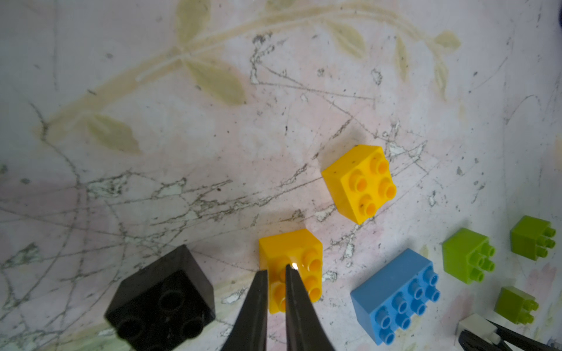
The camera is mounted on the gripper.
(1) Suppose the image is rotated 180 degrees. Which of the long blue brick at (395, 294) or the yellow brick at (358, 178) would end up nearer the top edge?
Solution: the long blue brick
(2) Where would you grab the long blue brick at (395, 294), its right or left side, to pull it in toward the middle of the image?
Solution: left
